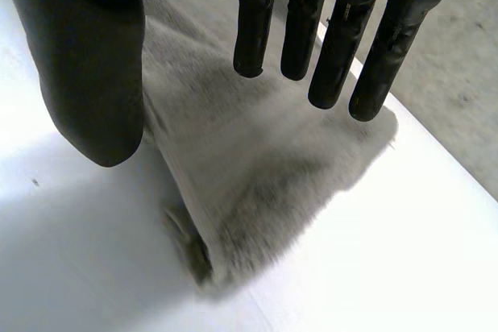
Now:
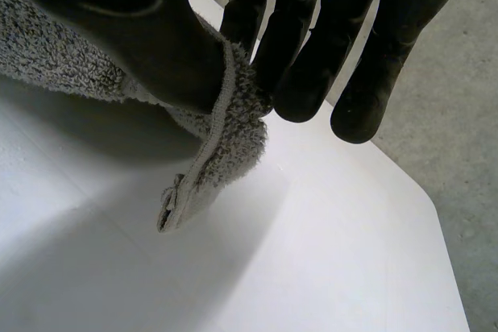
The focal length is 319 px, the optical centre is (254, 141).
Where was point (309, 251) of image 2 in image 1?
out of view
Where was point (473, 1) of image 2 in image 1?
out of view
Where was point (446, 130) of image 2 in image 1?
out of view
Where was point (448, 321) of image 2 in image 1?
out of view
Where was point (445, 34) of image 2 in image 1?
out of view
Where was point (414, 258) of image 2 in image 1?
out of view
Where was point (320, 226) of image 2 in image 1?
out of view
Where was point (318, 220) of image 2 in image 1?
out of view
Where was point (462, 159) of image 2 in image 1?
out of view
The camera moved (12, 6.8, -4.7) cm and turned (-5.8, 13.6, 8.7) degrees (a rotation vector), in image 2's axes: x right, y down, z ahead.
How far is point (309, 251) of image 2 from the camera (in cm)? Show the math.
Same point in image 1: out of view, so can't triangulate
Depth by eye ~ 25.6 cm
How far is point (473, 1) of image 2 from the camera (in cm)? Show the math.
Same point in image 1: out of view, so can't triangulate
Depth by eye ~ 52.2 cm
